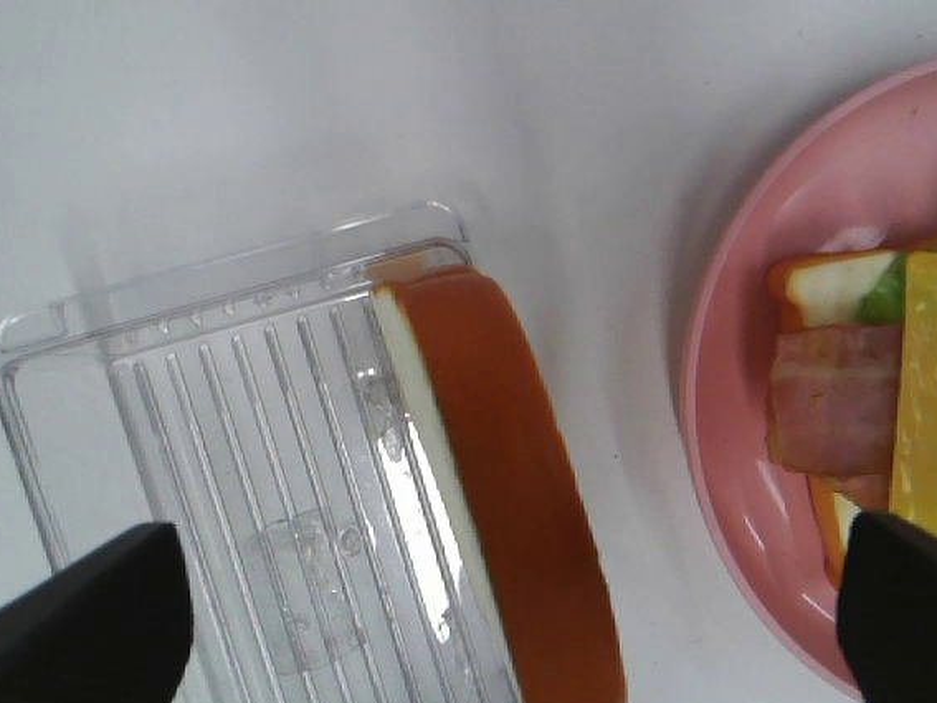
the bacon near <835, 373> left/right of gripper: right
end effector advance needed to reach the bacon near <835, 373> (m): 0.121
